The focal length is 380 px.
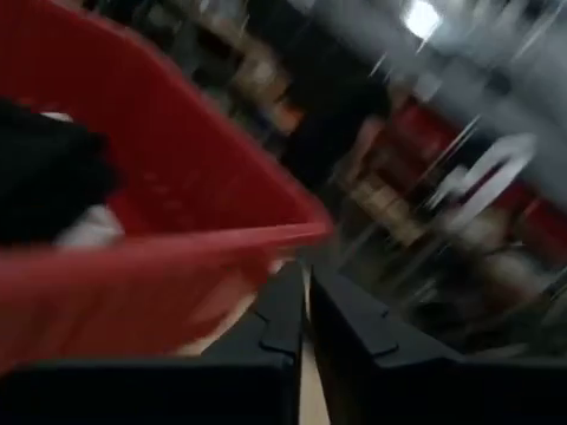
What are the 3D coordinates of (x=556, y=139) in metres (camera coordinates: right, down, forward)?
(2.707, -0.719, 3.781)

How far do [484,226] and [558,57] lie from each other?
2030mm

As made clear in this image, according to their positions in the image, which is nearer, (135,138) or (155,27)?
(135,138)

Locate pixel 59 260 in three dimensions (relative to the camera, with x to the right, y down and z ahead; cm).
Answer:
(-10.5, 2.2, 17.7)

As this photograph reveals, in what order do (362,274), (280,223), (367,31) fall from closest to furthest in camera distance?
(280,223) → (362,274) → (367,31)

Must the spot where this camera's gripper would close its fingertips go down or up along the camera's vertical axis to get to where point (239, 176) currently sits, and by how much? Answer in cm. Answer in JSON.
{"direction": "up", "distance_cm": 6.9}

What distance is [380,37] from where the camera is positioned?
4245 mm

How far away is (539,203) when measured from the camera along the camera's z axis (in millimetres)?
3816

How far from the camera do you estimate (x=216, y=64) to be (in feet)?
11.59

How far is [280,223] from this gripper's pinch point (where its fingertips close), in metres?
0.38

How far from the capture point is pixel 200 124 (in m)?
0.55

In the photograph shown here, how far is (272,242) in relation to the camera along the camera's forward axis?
334mm

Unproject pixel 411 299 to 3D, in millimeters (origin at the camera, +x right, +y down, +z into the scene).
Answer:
(1036, 703, 3092)

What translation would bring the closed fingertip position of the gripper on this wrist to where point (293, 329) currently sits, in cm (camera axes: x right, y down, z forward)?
(-0.7, 0.1, -4.2)

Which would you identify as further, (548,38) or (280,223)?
(548,38)

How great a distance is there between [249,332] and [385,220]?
10.708ft

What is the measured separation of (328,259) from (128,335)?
9.594 ft

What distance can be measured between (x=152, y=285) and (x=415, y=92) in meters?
4.45

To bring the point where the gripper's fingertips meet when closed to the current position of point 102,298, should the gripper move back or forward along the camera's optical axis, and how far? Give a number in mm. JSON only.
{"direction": "forward", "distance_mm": 113}

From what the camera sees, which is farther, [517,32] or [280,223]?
[517,32]

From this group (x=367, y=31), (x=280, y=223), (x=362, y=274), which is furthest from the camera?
(x=367, y=31)

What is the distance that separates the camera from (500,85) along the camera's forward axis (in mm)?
3933

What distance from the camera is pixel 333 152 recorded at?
2.23 m

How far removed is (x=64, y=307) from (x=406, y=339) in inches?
7.95

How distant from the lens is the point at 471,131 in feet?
13.06

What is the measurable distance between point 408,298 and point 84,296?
124.52 inches

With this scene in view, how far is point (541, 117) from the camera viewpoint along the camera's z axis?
150.48 inches
